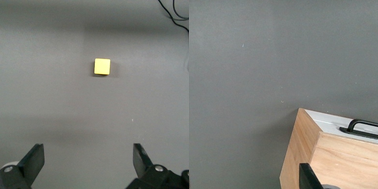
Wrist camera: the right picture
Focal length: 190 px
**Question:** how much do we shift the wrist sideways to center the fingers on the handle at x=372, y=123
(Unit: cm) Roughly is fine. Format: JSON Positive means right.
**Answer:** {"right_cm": 27}

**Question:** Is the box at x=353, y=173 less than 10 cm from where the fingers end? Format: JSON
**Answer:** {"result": false}

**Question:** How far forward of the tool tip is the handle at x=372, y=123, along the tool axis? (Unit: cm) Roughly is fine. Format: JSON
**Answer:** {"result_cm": 26}

